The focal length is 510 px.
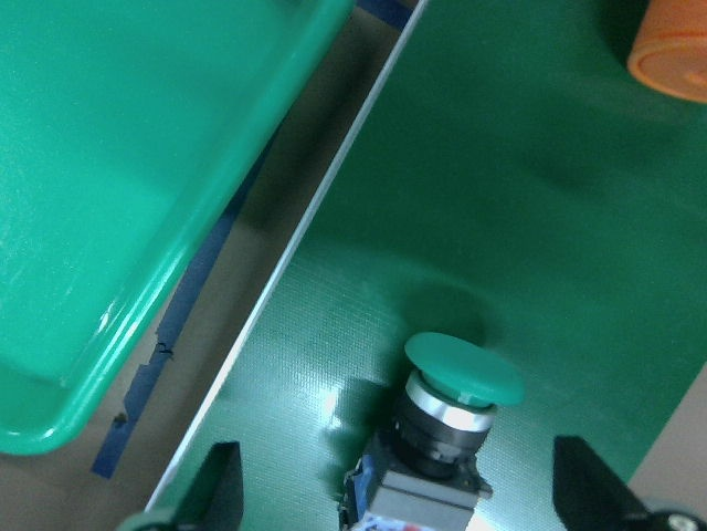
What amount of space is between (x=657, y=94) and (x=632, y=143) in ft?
0.06

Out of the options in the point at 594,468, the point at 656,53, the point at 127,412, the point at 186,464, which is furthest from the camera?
the point at 127,412

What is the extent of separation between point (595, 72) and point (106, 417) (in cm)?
24.9

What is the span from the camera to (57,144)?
21.6cm

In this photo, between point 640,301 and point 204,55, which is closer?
point 640,301

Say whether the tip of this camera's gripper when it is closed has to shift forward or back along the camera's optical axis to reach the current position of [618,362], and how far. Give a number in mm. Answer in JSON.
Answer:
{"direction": "forward", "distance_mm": 24}

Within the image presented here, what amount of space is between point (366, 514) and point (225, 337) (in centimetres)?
11.2

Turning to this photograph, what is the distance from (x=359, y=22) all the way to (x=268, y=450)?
179 millimetres

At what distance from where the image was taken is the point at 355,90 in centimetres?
22.7

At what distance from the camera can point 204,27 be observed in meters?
0.21

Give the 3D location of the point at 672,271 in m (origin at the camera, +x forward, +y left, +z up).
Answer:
(0.180, -0.110, -0.003)

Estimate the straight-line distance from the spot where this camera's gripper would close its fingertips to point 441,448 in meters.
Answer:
0.02

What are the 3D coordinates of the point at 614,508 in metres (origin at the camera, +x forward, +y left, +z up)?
(0.110, -0.055, -0.053)

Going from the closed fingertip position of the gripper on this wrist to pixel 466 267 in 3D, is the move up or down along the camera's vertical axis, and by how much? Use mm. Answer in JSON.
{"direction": "up", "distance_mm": 58}

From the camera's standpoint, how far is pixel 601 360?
0.601 feet

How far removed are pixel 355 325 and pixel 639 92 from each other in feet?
0.40

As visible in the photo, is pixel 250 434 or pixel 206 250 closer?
pixel 250 434

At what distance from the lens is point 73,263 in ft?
0.74

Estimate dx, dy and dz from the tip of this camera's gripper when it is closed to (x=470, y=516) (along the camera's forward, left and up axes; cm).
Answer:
(0.2, -2.4, -2.1)

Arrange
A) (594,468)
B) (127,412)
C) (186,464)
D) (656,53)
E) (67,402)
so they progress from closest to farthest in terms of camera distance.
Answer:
(594,468), (656,53), (186,464), (67,402), (127,412)

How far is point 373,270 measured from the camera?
171 millimetres

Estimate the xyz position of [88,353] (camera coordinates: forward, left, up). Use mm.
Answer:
(223, 119, -40)

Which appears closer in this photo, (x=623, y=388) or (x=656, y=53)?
(x=656, y=53)

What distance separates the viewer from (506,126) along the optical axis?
167 millimetres

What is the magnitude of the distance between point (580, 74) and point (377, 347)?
0.369 ft

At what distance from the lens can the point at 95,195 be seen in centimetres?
22.1

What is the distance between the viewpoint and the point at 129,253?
0.23 m
